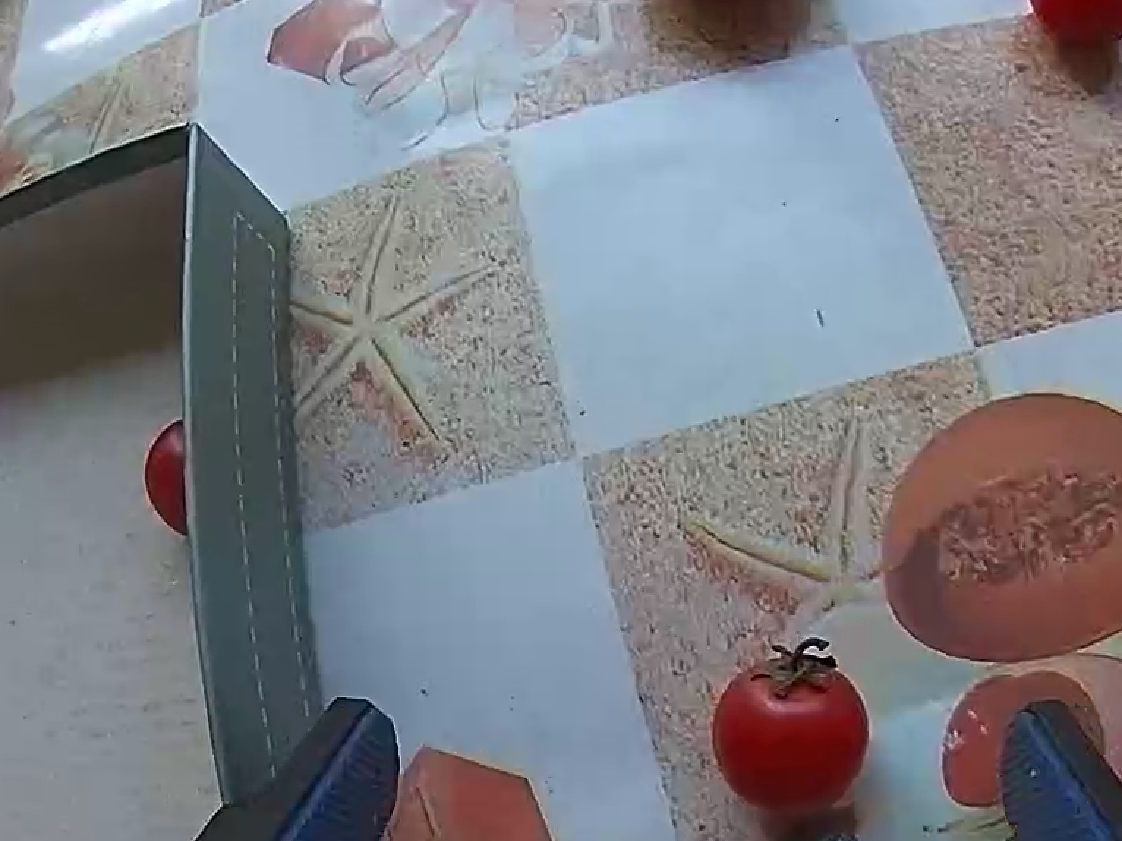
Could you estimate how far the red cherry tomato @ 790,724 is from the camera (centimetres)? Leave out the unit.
11.3
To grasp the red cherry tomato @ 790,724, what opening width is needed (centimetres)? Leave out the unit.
2.1
